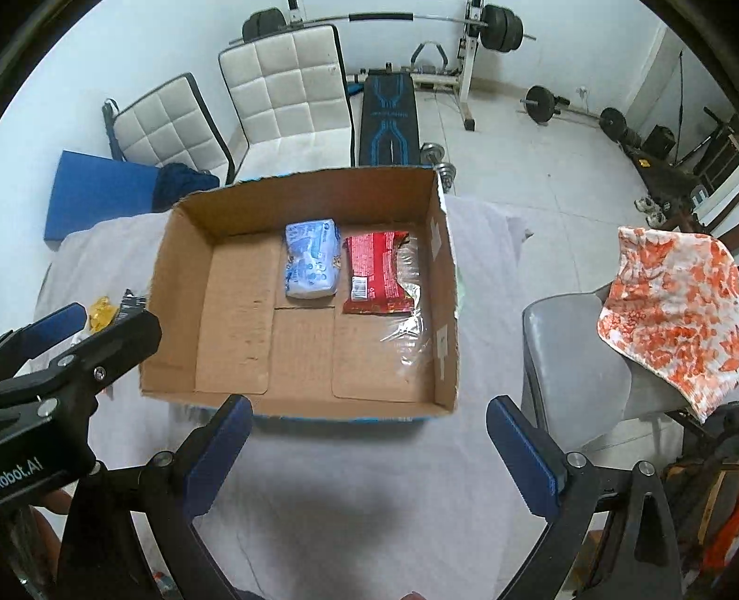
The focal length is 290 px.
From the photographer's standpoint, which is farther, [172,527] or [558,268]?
[558,268]

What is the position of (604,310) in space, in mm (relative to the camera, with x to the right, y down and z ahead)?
(659, 18, 616)

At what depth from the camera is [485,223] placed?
0.390m

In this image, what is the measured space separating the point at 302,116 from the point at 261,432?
38.36 inches

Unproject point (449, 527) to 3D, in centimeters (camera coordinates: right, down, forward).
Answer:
(9.8, 27.2, 25.9)

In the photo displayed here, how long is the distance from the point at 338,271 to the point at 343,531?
0.327m

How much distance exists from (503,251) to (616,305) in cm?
54.0

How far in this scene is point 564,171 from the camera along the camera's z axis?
52.31 inches

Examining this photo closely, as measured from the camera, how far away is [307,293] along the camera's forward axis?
1.129 feet

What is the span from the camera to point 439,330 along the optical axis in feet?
0.958

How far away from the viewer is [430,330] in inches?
13.19

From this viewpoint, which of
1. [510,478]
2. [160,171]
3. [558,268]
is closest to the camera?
[510,478]

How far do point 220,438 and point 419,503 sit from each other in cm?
29.5

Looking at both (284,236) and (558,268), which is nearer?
(284,236)

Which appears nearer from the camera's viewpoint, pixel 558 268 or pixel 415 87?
pixel 558 268

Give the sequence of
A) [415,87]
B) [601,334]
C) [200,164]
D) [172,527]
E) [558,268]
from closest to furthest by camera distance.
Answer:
[172,527] < [601,334] < [200,164] < [558,268] < [415,87]

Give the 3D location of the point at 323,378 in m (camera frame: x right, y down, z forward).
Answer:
(-0.055, 0.093, 0.334)

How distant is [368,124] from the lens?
4.169ft

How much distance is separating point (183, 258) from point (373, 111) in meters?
1.361

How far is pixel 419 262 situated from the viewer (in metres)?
0.365

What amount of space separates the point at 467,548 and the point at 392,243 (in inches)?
15.54

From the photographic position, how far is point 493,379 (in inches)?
12.64

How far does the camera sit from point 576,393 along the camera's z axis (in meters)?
0.556
